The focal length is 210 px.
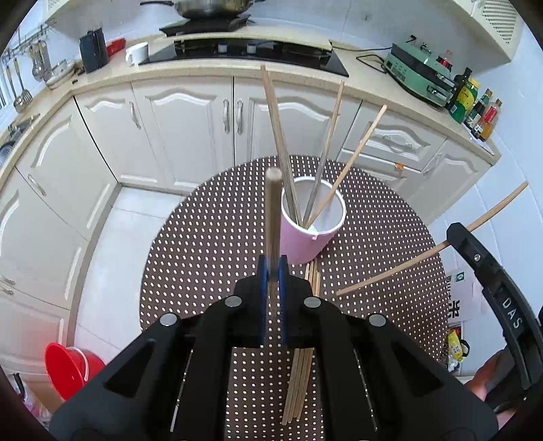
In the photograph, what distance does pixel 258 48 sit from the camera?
23.50 inches

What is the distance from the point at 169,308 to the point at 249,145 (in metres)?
0.651

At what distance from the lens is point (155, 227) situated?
3.368 ft

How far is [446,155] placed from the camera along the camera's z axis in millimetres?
633

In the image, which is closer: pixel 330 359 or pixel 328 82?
pixel 330 359

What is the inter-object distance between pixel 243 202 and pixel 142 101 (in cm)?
63.5

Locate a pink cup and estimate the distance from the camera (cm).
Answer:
[311,237], 22.3 cm

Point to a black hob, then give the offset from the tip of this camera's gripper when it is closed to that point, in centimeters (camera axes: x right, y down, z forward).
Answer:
(244, 51), offset (-9.3, -56.6, 42.1)

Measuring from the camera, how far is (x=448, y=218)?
91.1 centimetres

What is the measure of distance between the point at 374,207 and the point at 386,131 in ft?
1.344

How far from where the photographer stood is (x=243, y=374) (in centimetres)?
21.1

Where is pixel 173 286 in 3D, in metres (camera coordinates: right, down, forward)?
(-0.144, 0.112, 0.266)

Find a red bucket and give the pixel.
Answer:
(68, 370)

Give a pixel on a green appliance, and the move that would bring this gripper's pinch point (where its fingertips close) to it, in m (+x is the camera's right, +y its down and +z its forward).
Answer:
[417,68], offset (0.544, -0.565, 0.374)

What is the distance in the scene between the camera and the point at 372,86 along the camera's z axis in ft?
1.783

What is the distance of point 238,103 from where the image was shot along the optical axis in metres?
0.610

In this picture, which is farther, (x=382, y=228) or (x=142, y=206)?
(x=142, y=206)

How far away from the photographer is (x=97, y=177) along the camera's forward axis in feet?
2.795

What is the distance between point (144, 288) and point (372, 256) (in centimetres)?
37.3

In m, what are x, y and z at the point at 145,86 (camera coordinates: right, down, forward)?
(-0.450, -0.435, 0.541)

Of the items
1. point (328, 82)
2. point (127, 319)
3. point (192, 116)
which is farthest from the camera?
point (127, 319)

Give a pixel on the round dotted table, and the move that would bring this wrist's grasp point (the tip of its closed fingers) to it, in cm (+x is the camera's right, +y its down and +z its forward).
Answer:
(210, 251), offset (-9.3, 2.8, 17.1)
